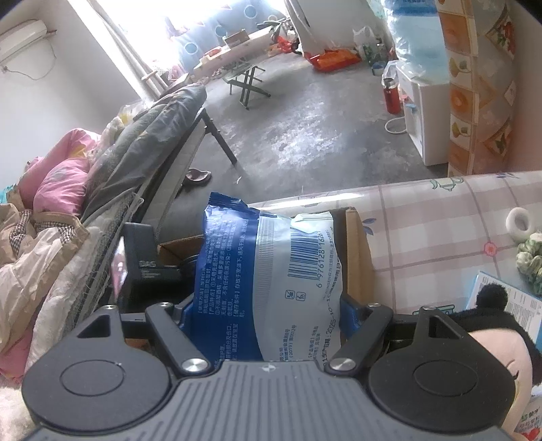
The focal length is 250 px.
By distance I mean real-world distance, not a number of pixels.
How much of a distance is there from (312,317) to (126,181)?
2.365ft

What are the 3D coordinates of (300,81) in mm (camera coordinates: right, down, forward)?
(244, -1195, 1748)

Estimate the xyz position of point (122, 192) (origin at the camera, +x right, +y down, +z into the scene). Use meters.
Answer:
(-0.426, -0.115, 0.639)

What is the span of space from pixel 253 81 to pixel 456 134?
2.167m

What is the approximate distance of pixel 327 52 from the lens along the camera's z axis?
5.598 ft

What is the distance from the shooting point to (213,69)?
190.9cm

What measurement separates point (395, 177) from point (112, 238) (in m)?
0.963

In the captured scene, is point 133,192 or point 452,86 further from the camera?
point 133,192

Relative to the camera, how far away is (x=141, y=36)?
7.067 feet

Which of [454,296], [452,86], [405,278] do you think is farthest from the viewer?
[452,86]

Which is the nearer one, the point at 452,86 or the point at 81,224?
the point at 452,86

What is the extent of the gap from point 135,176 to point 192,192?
730 mm

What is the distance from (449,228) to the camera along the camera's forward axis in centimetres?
26.6

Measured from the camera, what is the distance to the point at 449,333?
7.0 cm

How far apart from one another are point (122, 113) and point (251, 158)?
0.763 meters

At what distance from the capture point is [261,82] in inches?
82.42

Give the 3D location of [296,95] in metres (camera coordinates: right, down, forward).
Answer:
(0.187, -0.968, 1.609)

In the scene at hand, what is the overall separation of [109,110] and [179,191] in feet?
6.723

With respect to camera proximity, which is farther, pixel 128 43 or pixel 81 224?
pixel 128 43

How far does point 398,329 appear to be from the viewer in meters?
0.086

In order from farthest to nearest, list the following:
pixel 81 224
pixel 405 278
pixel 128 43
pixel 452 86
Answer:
1. pixel 128 43
2. pixel 81 224
3. pixel 452 86
4. pixel 405 278

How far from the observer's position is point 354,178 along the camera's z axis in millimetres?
946

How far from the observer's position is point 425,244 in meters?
0.274
